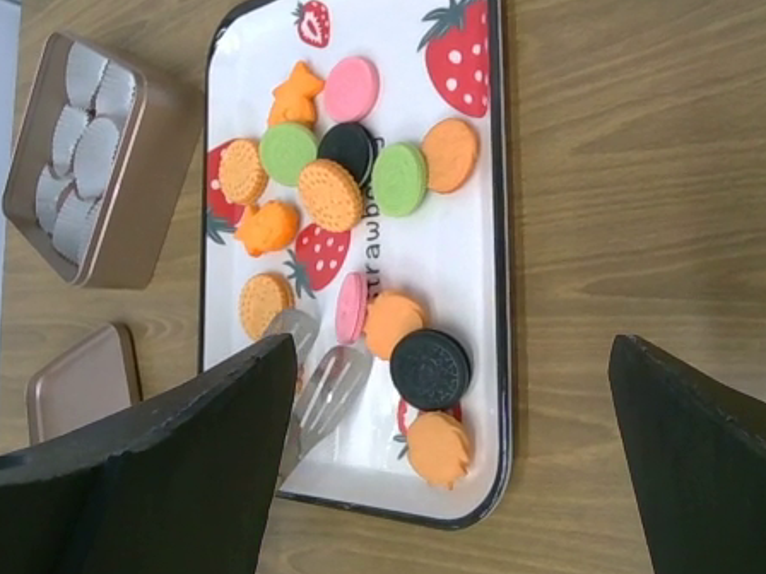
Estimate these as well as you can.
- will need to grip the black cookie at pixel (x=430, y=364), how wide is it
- 4.5 cm.
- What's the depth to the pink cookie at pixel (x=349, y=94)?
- 43.9 cm.
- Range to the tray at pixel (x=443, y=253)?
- 39.0 cm.
